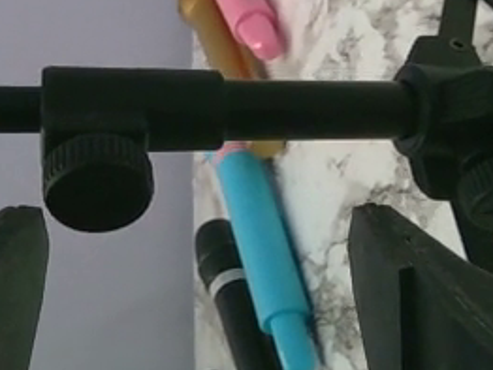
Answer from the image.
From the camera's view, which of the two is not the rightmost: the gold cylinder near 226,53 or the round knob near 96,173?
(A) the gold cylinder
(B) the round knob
(B)

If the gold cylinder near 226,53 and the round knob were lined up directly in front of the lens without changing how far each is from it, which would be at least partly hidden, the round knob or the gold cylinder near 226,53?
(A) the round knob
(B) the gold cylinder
(B)

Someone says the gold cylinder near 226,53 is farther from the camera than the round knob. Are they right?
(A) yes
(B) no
(A)

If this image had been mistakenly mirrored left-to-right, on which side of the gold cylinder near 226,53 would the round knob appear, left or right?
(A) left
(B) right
(B)

